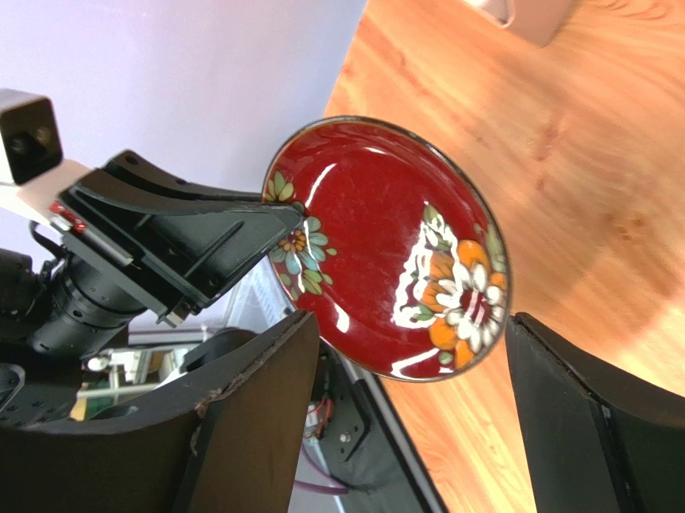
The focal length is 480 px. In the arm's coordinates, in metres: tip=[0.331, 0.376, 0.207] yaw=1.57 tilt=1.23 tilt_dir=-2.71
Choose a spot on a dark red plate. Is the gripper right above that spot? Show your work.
Dark red plate: at (391, 263)
Going straight down, the gripper lands at: (667, 321)
Error right in the image ≈ -0.092 m
Error up in the image ≈ 0.034 m
Image right, in the arm's axes = (cos(yaw), sin(yaw)) = (cos(1.57), sin(1.57)) = (0.001, 1.000)
Image up, in the arm's axes = (-sin(yaw), cos(yaw)) = (-1.000, 0.001)
Move = error right × image right + error up × image up = -0.092 × (0.001, 1.000) + 0.034 × (-1.000, 0.001) = (-0.034, -0.092) m
Target = tip + move = (0.331, 0.376) + (-0.034, -0.092) = (0.297, 0.284) m
Length of the move = √((-0.034)² + (-0.092)²) = 0.098 m
Lined up (within 0.02 m)? 0.098 ≥ 0.02, so no
